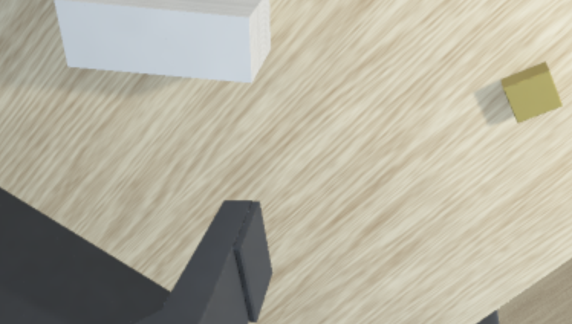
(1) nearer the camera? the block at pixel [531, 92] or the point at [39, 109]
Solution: block at pixel [531, 92]
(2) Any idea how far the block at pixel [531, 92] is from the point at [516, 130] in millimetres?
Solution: 46
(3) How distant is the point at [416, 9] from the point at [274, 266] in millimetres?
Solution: 273
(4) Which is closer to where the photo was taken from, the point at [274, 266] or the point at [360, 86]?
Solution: point at [360, 86]
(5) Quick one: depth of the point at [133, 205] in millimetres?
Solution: 566
